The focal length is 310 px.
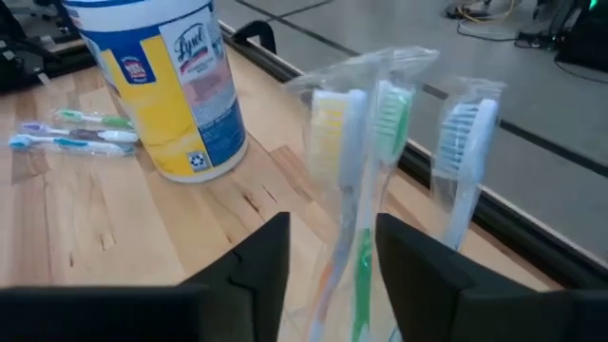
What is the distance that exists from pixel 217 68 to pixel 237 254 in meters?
0.24

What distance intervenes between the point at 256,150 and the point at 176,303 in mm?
335

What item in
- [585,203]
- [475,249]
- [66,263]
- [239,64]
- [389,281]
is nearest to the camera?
[389,281]

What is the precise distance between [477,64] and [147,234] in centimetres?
255.3

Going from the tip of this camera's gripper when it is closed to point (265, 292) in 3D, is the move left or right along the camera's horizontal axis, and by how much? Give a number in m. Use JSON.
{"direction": "left", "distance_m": 0.019}

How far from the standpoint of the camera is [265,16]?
3.28 m

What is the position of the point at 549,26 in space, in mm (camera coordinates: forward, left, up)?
(2390, -1915, 1140)

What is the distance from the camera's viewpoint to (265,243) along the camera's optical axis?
8.0cm

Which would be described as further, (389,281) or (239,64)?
(239,64)

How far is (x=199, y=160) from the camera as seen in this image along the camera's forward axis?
12.17 inches

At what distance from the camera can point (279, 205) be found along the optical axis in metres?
0.30

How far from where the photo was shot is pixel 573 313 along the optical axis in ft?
0.12

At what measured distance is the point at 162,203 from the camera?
0.32m

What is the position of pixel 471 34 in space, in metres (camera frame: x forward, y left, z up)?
(2.586, -1.415, 1.161)

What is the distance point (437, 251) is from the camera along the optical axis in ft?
0.24

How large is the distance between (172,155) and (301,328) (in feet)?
0.65

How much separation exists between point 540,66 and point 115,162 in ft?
8.79

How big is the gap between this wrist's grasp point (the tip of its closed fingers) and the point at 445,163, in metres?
0.05

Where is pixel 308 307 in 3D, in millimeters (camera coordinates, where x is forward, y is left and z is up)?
(230, -3, -100)

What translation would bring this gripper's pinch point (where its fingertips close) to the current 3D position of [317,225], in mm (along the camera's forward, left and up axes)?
(173, -2, -30)

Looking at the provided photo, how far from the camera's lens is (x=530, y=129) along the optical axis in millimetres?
1678

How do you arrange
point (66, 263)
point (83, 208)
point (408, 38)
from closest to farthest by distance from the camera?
1. point (66, 263)
2. point (83, 208)
3. point (408, 38)

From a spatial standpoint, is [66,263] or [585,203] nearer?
[66,263]

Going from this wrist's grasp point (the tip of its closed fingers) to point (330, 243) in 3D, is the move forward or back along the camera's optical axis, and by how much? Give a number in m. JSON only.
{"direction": "forward", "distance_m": 0.158}

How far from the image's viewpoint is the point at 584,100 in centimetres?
183.3

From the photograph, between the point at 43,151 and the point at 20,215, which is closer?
the point at 20,215

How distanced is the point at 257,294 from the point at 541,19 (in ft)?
11.69
